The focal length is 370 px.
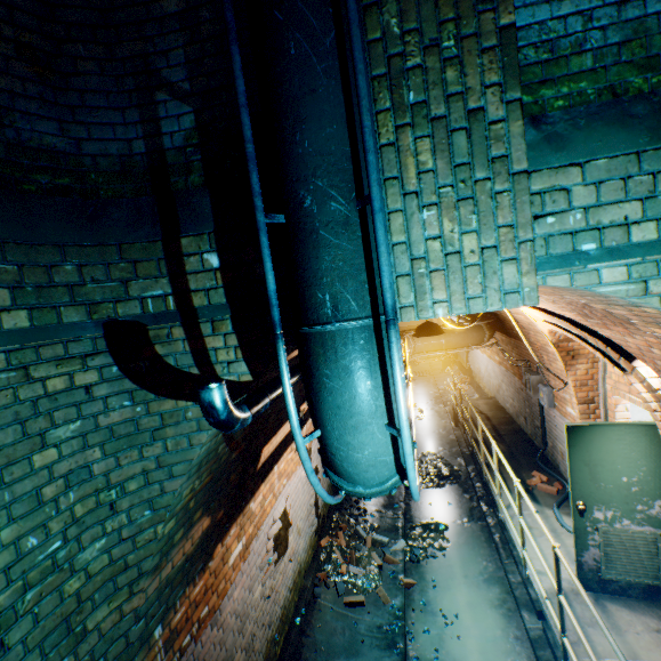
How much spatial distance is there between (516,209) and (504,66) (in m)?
0.69

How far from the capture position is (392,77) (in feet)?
6.29

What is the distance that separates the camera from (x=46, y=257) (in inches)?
82.8

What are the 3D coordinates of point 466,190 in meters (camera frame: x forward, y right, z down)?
(1.91, 0.71, -0.73)

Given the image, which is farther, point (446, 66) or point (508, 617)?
point (508, 617)

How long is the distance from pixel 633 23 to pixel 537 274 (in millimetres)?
1270

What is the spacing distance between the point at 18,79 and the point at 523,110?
2732 millimetres

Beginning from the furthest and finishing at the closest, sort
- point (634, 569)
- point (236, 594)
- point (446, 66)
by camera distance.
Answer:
point (634, 569)
point (236, 594)
point (446, 66)

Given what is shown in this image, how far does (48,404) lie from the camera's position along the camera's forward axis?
2.04 m

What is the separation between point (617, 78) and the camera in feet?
6.00

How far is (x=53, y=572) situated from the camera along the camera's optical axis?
6.44 feet

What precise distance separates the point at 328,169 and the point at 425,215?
0.67m

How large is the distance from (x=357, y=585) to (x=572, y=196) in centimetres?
633

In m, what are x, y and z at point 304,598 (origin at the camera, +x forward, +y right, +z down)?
(5.24, -0.37, 3.89)

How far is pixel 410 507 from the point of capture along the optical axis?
8268mm

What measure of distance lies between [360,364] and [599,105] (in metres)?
1.80

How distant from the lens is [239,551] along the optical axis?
12.4 ft

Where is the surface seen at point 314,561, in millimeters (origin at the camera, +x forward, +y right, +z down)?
(5980, -257, 3814)

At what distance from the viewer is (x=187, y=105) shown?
89.4 inches

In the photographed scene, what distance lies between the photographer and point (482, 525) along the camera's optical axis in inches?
287

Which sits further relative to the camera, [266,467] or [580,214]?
[266,467]

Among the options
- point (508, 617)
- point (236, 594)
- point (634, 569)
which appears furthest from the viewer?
point (508, 617)

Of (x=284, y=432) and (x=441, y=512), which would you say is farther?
(x=441, y=512)
